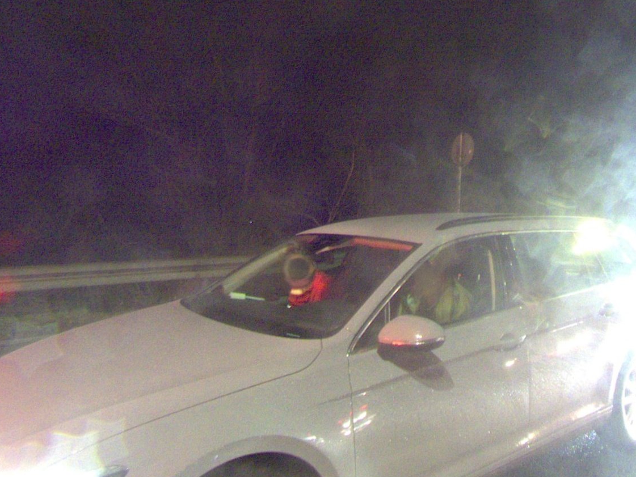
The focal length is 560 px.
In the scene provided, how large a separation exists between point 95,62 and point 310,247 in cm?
1321

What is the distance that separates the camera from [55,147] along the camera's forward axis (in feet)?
45.4

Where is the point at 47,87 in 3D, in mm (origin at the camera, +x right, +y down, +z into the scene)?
(-7882, -4303, 17251)

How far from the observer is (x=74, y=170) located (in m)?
14.0

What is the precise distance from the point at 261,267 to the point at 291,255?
0.82 ft

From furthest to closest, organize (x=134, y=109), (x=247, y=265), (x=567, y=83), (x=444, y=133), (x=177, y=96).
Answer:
(x=567, y=83)
(x=444, y=133)
(x=177, y=96)
(x=134, y=109)
(x=247, y=265)

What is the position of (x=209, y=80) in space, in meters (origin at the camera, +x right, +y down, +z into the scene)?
(-3.14, -4.44, 16.55)

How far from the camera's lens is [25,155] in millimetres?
12709

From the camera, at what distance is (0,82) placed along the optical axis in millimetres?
14470

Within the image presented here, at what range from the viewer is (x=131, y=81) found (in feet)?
50.3

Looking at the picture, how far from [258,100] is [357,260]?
557 inches

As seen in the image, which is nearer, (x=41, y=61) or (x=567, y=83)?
(x=41, y=61)

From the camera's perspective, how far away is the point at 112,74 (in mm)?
13309

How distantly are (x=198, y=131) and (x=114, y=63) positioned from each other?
15.1 feet

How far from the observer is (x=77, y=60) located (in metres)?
14.6

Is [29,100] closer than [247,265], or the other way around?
[247,265]

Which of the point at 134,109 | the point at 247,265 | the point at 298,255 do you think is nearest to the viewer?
the point at 298,255

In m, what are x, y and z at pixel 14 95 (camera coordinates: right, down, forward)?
(-7.38, -3.41, 14.49)

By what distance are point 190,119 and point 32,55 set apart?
15.9 ft

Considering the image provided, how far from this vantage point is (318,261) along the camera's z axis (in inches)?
141

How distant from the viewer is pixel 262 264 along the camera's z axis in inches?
144

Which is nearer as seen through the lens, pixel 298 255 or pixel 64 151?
pixel 298 255

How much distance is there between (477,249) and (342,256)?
81 centimetres
